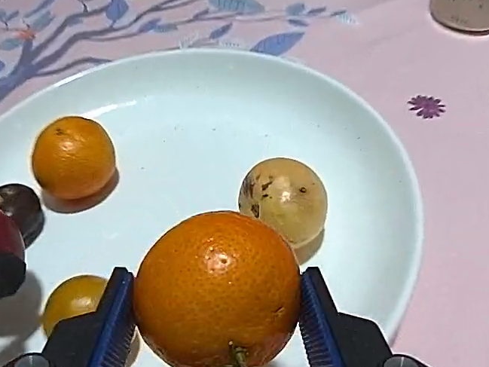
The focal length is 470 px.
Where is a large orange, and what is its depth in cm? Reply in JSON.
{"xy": [217, 286], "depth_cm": 10.5}
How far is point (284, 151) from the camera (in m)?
0.263
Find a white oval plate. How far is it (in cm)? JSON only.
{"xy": [187, 120], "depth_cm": 29.5}
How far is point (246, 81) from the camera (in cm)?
29.2
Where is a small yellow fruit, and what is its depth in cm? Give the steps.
Location: (284, 194)
Edges: (249, 172), (324, 223)
Apparent size = sqrt((324 - 249)**2 + (223 - 172)**2) = 91 px
Physical size ~ 4.0 cm
Depth = focal length * physical size / apparent size = 470 * 4.0 / 91 = 20.7 cm
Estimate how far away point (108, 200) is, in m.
0.254
